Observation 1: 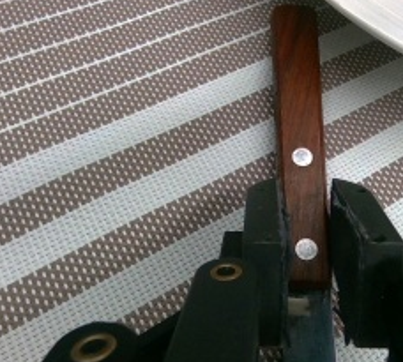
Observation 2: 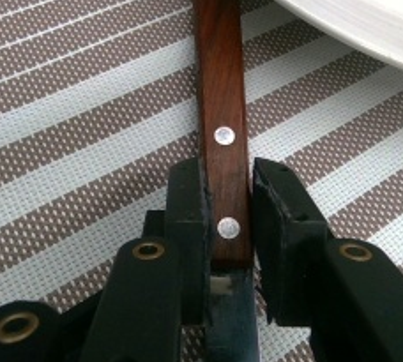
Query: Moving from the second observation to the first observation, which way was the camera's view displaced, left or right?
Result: Left.
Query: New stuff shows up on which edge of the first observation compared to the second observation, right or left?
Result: Left.
